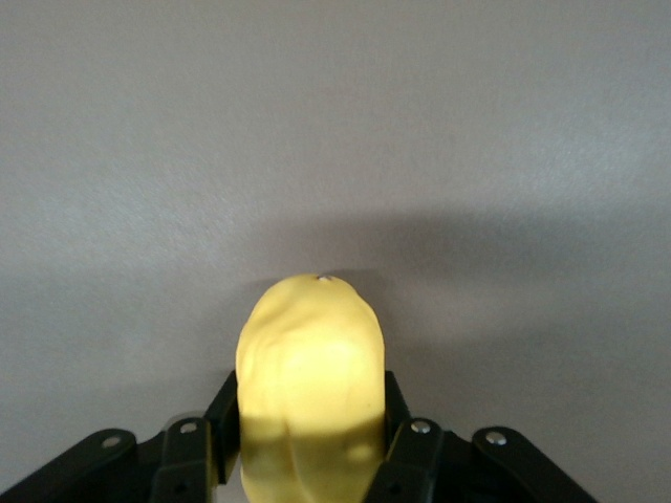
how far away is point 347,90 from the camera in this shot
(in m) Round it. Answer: 0.17
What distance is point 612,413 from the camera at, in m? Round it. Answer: 0.17
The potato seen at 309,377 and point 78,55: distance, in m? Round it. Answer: 0.16
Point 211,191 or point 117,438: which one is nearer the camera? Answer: point 117,438
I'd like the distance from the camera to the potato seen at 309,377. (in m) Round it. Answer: 0.12
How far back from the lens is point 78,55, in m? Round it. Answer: 0.17
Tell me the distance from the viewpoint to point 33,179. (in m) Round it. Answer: 0.17
